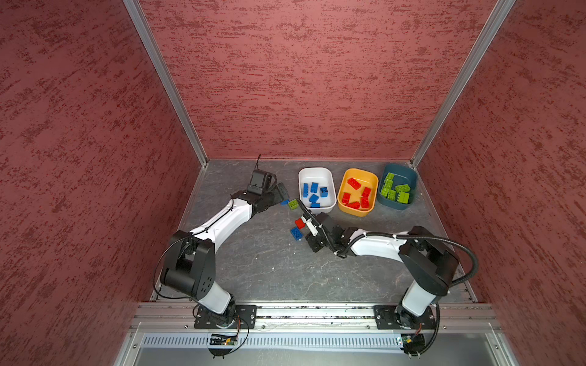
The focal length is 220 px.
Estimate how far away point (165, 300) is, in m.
0.804
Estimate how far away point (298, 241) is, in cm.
93.5
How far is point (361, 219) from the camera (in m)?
1.003
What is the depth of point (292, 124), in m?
1.084
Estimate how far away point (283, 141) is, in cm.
116.9
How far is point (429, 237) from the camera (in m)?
0.502
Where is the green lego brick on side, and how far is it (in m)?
(403, 197), 1.044 m
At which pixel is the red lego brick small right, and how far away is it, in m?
(352, 181), 1.122 m
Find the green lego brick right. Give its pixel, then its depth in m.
(389, 181), 1.107 m
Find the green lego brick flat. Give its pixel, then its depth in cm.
(403, 188), 109.6 cm
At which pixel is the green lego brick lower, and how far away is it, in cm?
(388, 185), 108.2 cm
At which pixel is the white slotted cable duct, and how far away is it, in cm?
(365, 339), 72.0 cm
